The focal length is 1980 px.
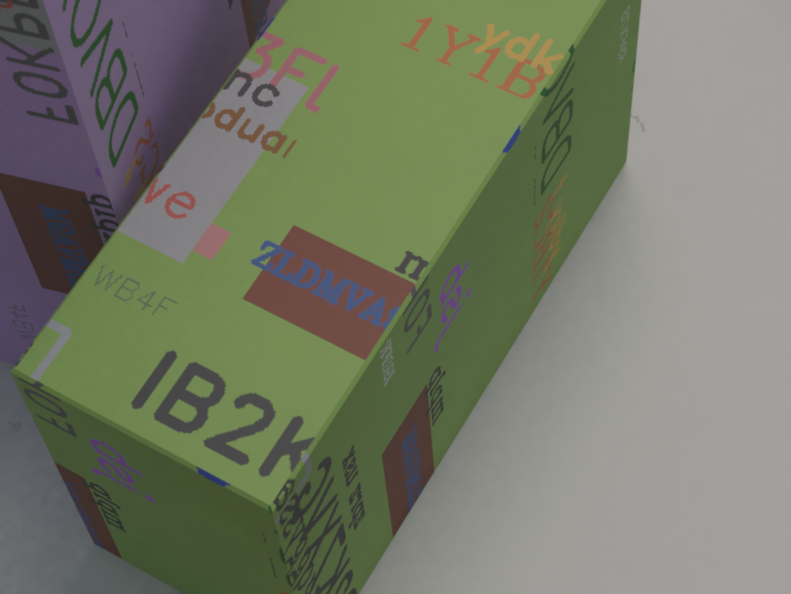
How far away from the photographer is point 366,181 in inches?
16.05

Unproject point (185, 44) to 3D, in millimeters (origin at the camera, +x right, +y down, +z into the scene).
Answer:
(-46, -55, 429)

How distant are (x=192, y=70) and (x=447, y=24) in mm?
58

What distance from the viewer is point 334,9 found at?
42.9 cm

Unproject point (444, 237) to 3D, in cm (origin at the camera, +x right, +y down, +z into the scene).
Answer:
(1.0, -1.2, 40.0)

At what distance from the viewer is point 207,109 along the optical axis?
0.42 metres

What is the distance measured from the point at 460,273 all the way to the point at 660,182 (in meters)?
0.11

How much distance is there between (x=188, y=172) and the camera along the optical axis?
41.1cm

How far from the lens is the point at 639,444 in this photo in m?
0.48

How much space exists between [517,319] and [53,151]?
0.452 ft

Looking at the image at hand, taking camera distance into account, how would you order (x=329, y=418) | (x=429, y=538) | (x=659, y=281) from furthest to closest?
(x=659, y=281) > (x=429, y=538) > (x=329, y=418)

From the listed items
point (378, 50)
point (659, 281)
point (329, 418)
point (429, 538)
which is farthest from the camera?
point (659, 281)

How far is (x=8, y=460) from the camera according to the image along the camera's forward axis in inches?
19.02

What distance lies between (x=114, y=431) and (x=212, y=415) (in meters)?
0.02

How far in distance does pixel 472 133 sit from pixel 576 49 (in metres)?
0.03

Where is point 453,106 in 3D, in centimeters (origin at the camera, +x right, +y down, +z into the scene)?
(1.2, -4.0, 41.6)

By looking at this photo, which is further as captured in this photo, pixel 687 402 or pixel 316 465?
pixel 687 402

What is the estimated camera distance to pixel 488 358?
47.4 centimetres

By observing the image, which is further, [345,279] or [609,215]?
[609,215]

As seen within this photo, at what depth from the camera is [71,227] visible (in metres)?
0.42

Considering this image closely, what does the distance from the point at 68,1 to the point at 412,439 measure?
13.6cm

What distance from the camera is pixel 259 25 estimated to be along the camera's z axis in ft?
1.58

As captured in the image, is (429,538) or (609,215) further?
(609,215)
